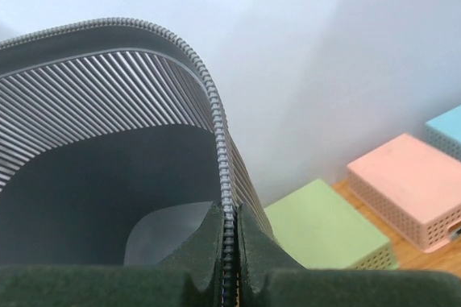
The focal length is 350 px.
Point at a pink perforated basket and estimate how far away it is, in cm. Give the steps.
Position in the image: (417, 186)
Endpoints: (385, 221), (442, 152)
Apparent size = √((442 - 385)² + (221 - 152)²) = 89 px
Real size ≈ 21.7 cm
Depth = focal length × real size / apparent size = 350 × 21.7 / 89 = 85.3 cm
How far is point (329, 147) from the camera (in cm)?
93.7
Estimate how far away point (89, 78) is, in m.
0.22
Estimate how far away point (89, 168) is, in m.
0.28
